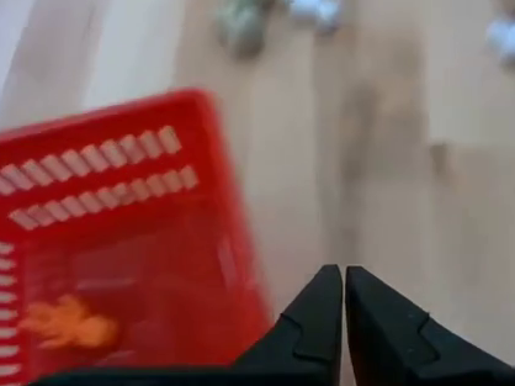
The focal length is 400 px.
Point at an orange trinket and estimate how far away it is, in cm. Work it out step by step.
Position in the image: (64, 323)
Opposite edges: (22, 321), (116, 321)
Size in pixels = 116 - 22 = 94 px
Real size ≈ 3.9 cm
Distance = focal length · real size / size in pixels = 400 · 3.9 / 94 = 16.6 cm
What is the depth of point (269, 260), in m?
0.175
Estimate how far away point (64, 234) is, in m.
0.175
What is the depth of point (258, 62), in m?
0.210
